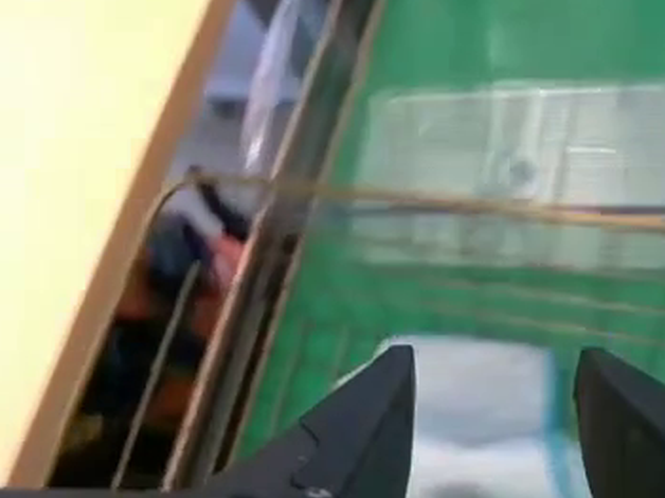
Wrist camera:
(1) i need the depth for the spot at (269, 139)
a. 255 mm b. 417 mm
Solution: b. 417 mm
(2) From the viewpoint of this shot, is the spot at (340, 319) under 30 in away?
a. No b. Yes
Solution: b. Yes
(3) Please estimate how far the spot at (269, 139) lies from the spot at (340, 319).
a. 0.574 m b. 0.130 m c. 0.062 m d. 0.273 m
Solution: b. 0.130 m
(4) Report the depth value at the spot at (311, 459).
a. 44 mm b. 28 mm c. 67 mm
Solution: c. 67 mm
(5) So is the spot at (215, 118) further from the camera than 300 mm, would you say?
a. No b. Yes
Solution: b. Yes
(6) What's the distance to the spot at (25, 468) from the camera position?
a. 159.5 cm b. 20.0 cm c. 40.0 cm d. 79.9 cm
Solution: c. 40.0 cm
